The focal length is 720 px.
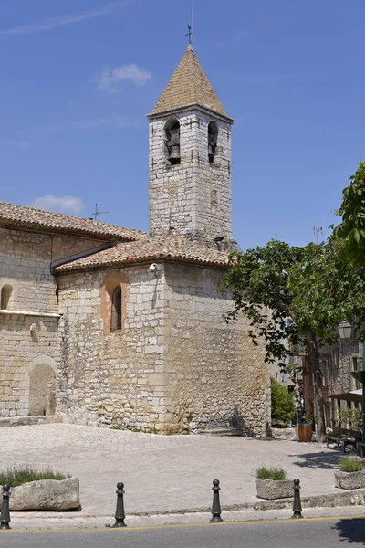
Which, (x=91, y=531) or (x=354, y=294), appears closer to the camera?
(x=91, y=531)

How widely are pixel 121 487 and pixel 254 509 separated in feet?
7.99

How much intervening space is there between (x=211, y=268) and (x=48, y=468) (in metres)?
11.3

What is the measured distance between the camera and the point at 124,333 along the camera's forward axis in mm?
22344

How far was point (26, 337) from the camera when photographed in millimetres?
23672

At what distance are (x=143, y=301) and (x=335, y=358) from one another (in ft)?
72.2

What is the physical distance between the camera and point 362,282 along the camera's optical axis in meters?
15.6

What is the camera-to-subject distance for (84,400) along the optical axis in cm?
2322

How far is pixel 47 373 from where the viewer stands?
2416cm

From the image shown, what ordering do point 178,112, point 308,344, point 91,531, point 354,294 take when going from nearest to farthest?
point 91,531 < point 354,294 < point 308,344 < point 178,112

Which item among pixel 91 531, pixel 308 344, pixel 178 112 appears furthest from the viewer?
pixel 178 112

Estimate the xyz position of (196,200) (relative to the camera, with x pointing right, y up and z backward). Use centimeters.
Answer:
(65, 337, -3284)

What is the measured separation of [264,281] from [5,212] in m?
9.35

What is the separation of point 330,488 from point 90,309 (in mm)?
12465

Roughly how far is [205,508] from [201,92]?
26153 mm

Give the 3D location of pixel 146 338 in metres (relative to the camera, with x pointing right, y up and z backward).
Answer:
(-1.09, -1.94, -21.66)

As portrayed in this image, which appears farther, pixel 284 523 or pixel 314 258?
pixel 314 258

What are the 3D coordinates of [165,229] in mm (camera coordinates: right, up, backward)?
(-781, 2048, -33156)

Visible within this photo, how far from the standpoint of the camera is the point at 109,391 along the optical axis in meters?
22.5

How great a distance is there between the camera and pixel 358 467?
12664 millimetres

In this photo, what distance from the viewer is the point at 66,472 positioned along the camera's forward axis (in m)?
14.5

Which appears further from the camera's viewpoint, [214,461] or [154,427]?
[154,427]

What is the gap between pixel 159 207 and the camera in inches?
1340
